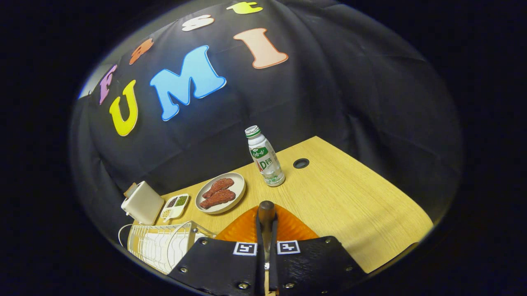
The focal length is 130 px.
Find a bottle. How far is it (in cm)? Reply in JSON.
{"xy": [264, 156], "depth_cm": 33.1}
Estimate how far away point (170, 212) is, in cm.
39.1
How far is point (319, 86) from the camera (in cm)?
51.7
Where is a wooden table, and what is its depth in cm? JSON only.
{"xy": [350, 197], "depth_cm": 23.7}
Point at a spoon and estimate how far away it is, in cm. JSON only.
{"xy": [266, 211], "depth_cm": 10.4}
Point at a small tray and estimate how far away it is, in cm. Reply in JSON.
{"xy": [174, 205], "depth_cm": 42.7}
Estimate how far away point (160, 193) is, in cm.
58.3
